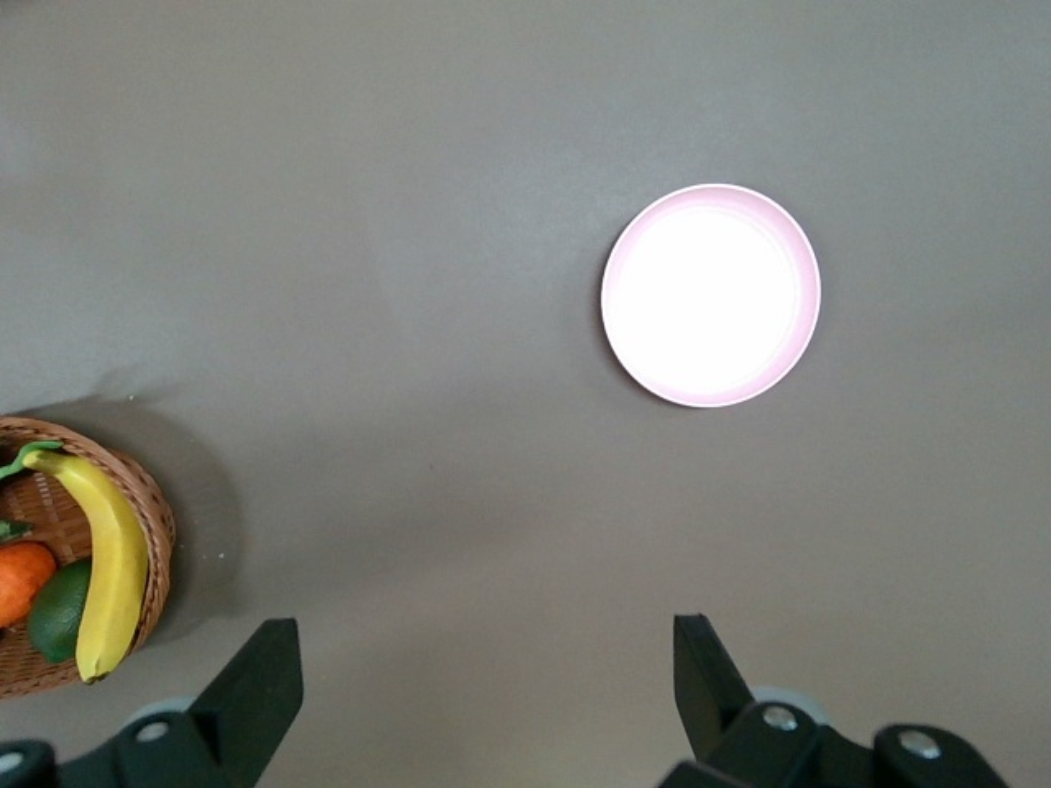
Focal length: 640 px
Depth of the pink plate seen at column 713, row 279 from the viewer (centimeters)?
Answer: Roughly 58.1 centimeters.
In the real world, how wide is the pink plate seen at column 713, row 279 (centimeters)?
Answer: Roughly 19.9 centimeters.
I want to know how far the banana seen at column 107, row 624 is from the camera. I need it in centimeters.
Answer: Roughly 51.4 centimeters.
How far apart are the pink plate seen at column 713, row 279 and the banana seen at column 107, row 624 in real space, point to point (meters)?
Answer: Roughly 0.595 meters.
